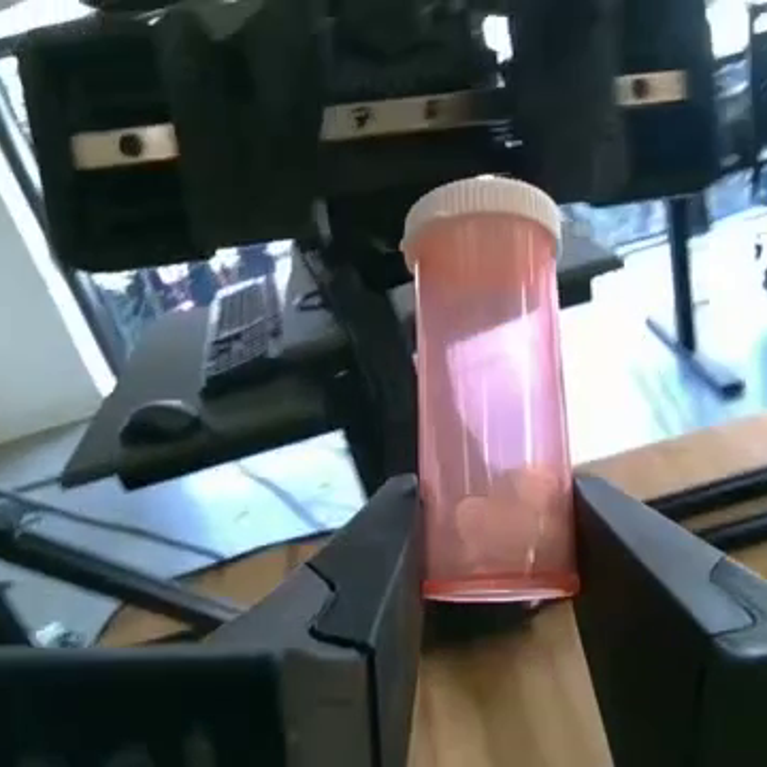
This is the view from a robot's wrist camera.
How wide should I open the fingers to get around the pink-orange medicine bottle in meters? 0.022 m
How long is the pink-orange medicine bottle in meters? 0.063 m
